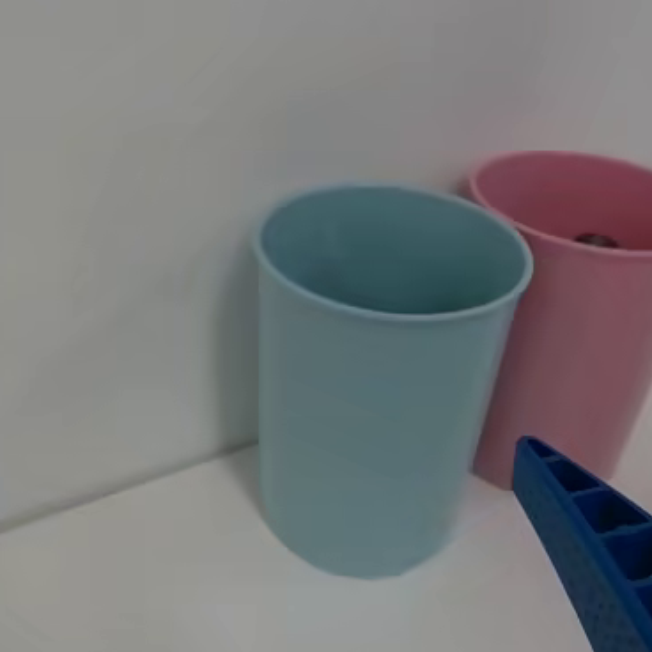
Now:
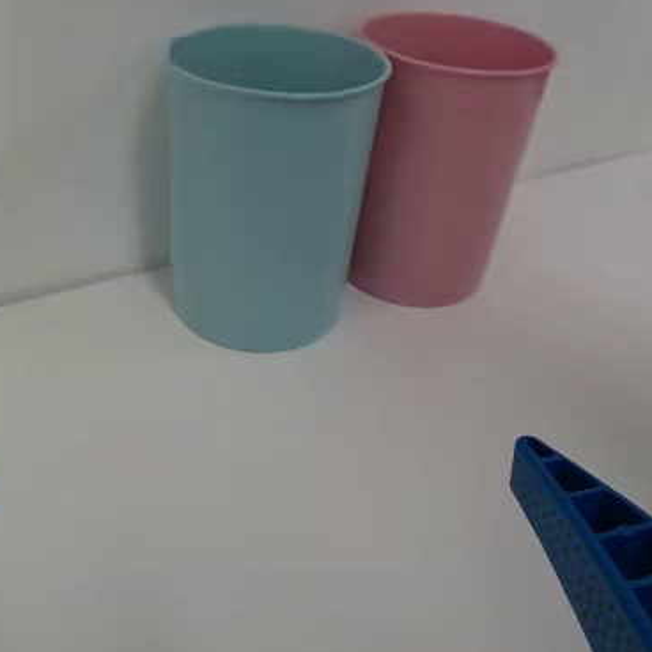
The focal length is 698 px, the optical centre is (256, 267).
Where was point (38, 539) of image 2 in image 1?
out of view
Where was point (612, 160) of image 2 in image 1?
out of view
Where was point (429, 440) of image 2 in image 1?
out of view
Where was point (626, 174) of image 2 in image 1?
out of view
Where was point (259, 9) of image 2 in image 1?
[357, 163]
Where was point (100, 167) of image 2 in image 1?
[177, 354]
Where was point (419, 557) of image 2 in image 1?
out of view
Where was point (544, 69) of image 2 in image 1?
out of view
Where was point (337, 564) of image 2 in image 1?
out of view
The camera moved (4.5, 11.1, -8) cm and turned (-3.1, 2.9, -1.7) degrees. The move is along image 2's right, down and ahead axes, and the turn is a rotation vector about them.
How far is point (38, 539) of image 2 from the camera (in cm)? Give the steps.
In image 1: out of view, so can't triangulate
Estimated depth ~ 38.8 cm
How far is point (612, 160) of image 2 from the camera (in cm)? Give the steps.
In image 1: out of view, so can't triangulate
Estimated depth ~ 90.6 cm
